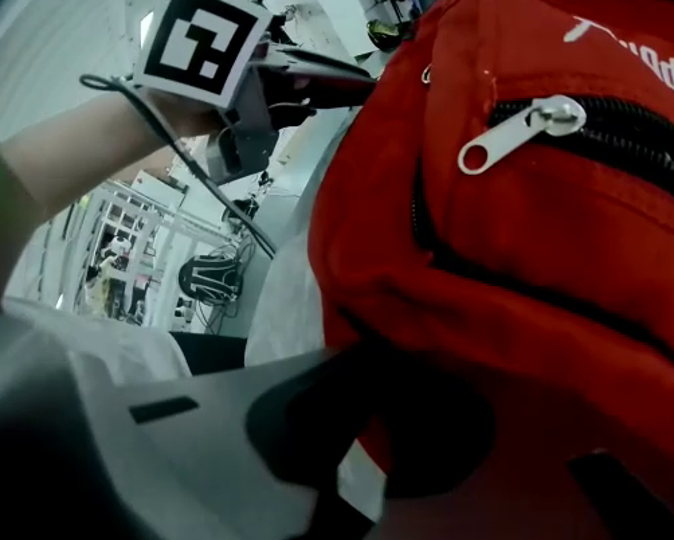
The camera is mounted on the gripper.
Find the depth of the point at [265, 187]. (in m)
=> 2.259 m
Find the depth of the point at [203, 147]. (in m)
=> 2.650 m
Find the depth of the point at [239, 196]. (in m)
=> 2.451 m
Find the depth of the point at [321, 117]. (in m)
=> 1.868 m
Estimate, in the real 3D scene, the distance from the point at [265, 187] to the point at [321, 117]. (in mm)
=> 1021 mm
